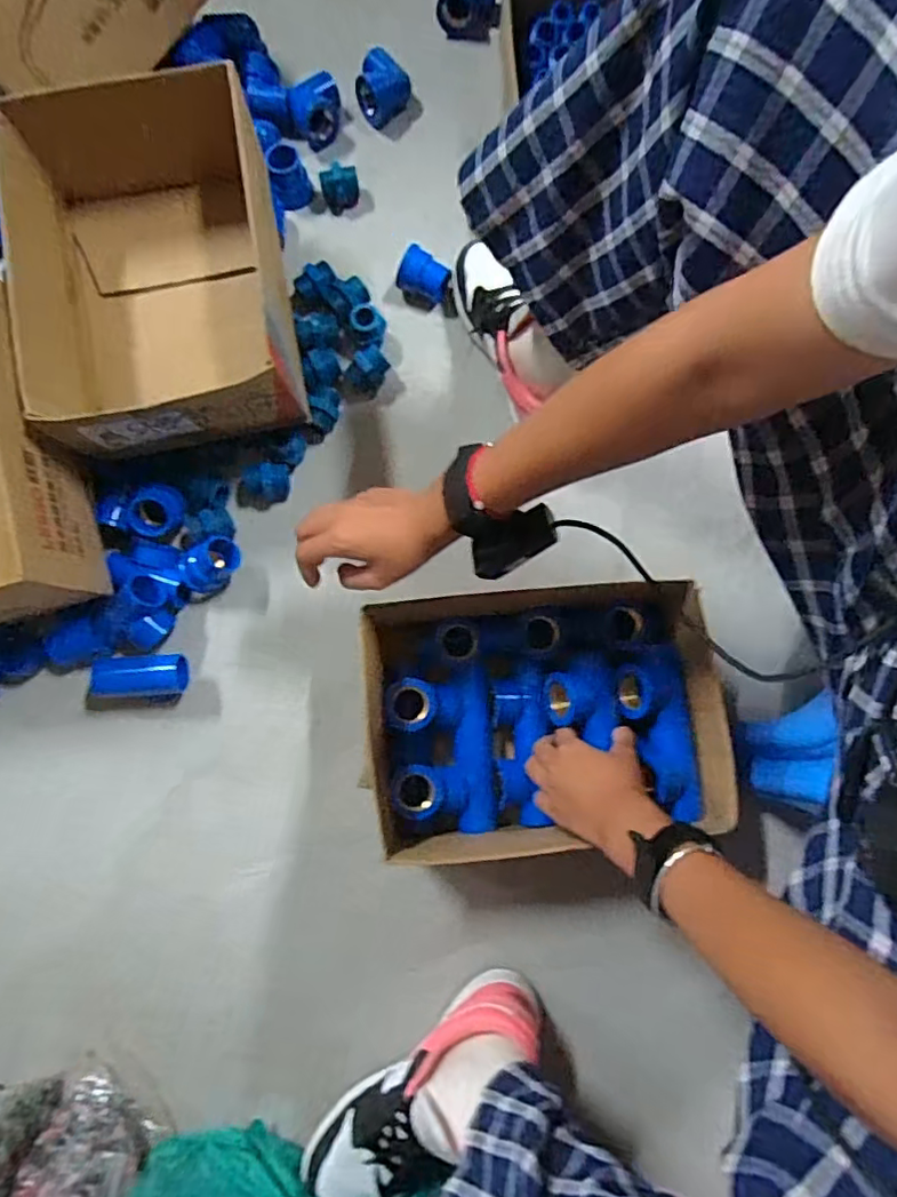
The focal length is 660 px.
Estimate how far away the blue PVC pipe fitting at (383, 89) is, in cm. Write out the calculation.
Edge pixels: (380, 47), (380, 131)
Physical size ≈ 9.9 cm
Size in pixels = 131 − 47 = 84 px
Distance = focal length × physical size / size in pixels = 660 × 9.9 / 84 = 77.8 cm
